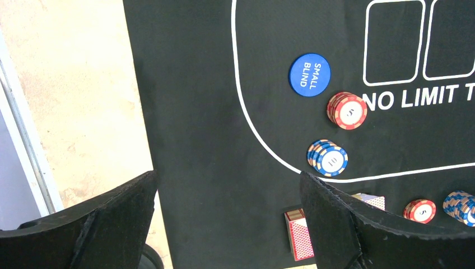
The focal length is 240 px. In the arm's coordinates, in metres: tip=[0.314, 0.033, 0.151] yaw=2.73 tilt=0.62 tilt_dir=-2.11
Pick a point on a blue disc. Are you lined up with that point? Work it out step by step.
Blue disc: at (311, 72)
Where the gripper would land, going straight down: (222, 129)
Gap right in the image ≈ 0.101 m
Gap up in the image ≈ 0.066 m
Image right, in the arm's axes = (cos(yaw), sin(yaw)) = (cos(2.73), sin(2.73)) = (-0.916, 0.400)
Image up, in the arm's axes = (-sin(yaw), cos(yaw)) = (-0.400, -0.916)
Move = gap right * image right + gap up * image up = 0.101 * (-0.916, 0.400) + 0.066 * (-0.400, -0.916) = (-0.119, -0.020) m
Goal = tip + move = (0.314, 0.033) + (-0.119, -0.020) = (0.195, 0.013) m
Distance to move = sqrt((-0.119)^2 + (-0.020)^2) = 0.121 m
Lined up (within 0.02 m)? 0.121 >= 0.02, so no
